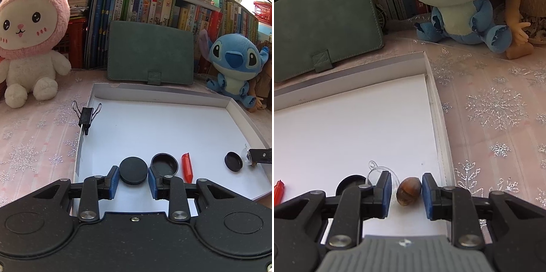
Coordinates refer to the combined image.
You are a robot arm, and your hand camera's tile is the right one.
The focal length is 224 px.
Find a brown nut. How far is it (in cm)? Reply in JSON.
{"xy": [408, 190], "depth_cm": 16.1}
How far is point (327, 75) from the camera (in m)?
0.27
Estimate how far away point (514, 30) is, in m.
0.24
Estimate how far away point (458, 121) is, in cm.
21.6
